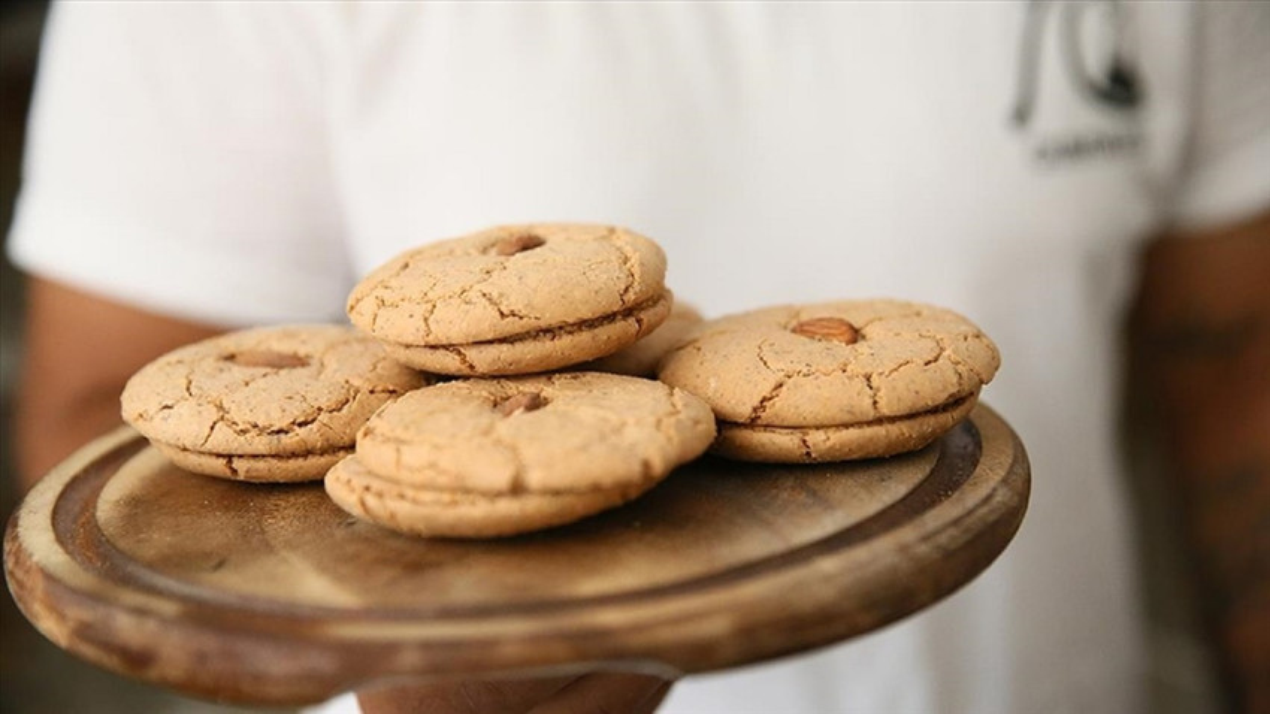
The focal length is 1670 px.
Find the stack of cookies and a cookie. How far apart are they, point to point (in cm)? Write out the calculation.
Stack of cookies: at (547, 386), depth ≈ 43.4 cm
Cookie: at (517, 453), depth ≈ 39.7 cm
Difference in the image plane ≈ 1.6 cm
Depth difference = 43.4 − 39.7 = 3.7 cm
Total distance = √(difference in the image plane² + depth difference²) = √(1.6² + 3.7²) = 4.0 cm
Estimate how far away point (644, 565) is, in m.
0.387
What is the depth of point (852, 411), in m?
0.432
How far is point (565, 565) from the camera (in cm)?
38.9
